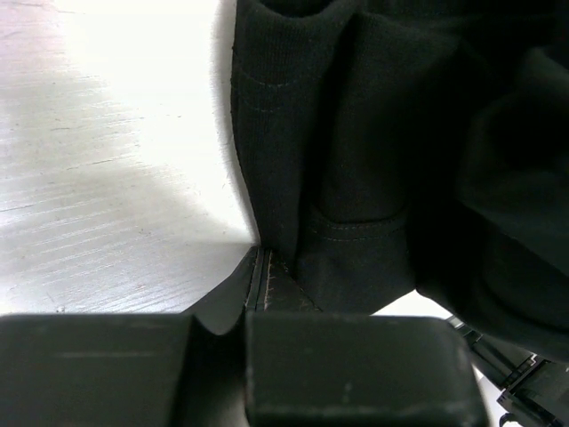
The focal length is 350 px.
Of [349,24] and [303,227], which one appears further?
[303,227]

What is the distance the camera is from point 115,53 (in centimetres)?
8.2

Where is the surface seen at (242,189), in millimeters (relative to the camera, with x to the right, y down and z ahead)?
(-13, -10, 126)

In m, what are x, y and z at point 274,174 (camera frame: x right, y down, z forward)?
(-0.001, -0.015, 0.125)

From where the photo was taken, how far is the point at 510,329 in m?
0.171

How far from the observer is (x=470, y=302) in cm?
18.1

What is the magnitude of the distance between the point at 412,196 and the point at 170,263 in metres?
0.118

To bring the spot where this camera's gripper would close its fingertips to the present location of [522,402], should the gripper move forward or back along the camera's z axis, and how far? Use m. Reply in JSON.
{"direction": "forward", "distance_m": 0.239}

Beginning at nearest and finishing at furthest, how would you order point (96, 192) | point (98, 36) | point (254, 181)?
point (98, 36) < point (96, 192) < point (254, 181)

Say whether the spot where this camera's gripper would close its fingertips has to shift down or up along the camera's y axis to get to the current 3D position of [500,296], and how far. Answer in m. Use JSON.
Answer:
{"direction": "down", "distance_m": 0.023}

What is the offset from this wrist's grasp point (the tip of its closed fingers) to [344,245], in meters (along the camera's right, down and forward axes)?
(0.036, -0.004, 0.010)

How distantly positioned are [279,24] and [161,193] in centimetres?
6.0

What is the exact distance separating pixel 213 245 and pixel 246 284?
3.8 centimetres

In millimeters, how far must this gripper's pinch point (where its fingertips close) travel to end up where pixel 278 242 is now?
10

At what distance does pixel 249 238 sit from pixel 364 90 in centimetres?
7.1

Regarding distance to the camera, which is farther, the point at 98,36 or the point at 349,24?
the point at 349,24

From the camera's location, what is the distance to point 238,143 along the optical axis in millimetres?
112

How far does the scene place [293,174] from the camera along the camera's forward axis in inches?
5.14

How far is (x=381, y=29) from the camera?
0.369 feet

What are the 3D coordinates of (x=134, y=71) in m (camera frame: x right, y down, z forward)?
(-0.035, -0.036, 0.086)

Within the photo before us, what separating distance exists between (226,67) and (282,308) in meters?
0.067

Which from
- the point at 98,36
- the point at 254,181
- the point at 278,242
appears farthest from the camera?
the point at 278,242

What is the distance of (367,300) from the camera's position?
194 mm

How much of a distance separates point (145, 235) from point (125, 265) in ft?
0.044

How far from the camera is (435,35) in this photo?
0.127 m

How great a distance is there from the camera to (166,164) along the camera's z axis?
0.105m

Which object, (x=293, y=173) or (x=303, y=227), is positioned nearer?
(x=293, y=173)
